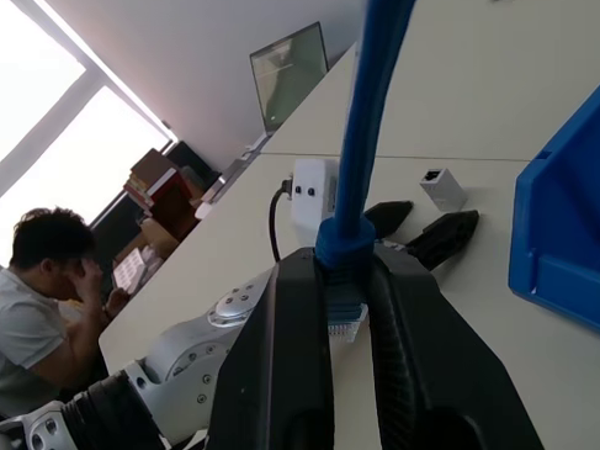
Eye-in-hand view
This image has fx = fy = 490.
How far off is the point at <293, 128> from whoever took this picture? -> Somewhere near 78.5 cm.
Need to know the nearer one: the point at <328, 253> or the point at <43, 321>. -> The point at <328, 253> is nearer.
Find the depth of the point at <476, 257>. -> Looks like 33.5 cm.
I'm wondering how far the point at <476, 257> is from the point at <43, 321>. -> Looks like 109.9 cm.
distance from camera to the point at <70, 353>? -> That's 116.4 cm.
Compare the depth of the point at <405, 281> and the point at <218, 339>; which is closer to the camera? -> The point at <405, 281> is closer to the camera.
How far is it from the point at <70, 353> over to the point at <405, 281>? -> I'd say 126.4 cm.
